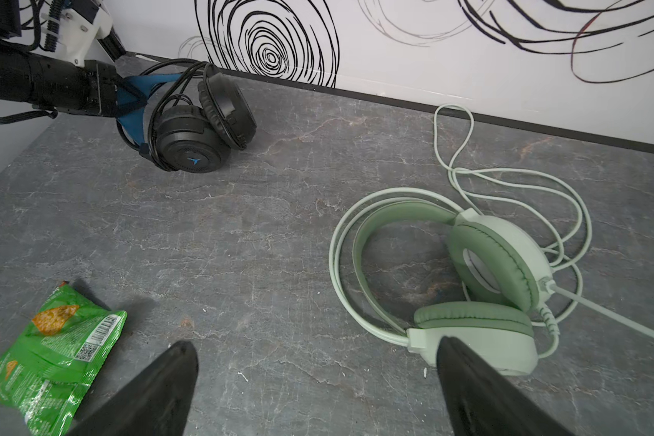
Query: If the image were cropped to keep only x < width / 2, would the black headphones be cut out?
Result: no
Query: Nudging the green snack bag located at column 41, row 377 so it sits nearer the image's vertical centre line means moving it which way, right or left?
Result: right
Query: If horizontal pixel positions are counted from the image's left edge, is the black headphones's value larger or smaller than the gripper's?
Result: smaller
